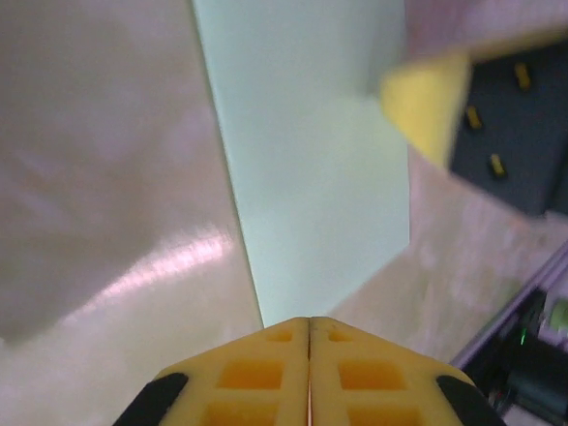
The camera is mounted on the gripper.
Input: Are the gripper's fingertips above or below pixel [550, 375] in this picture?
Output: above
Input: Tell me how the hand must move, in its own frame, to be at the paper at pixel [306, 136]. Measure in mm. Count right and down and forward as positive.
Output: (-2, -23, +63)
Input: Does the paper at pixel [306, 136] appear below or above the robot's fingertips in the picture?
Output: above
